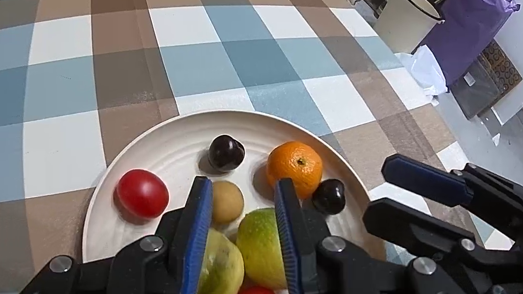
Teleop here, how wide is the dark fruit @ [227, 153] so I can set the jaws?
A: 4.9 cm B: 2.4 cm

B

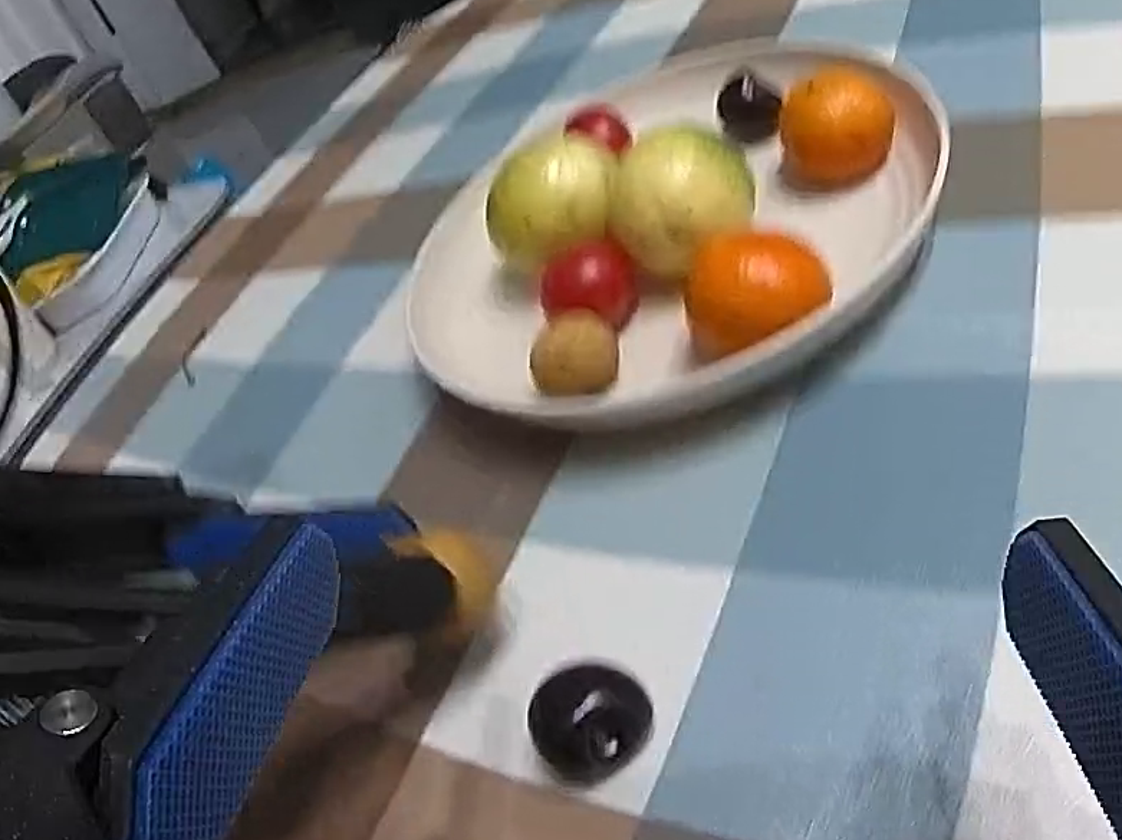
Teleop here, how wide is the orange @ [753, 286] so I can set the jaws?
A: 0.8 cm B: 1.4 cm C: 2.3 cm D: 3.8 cm

D

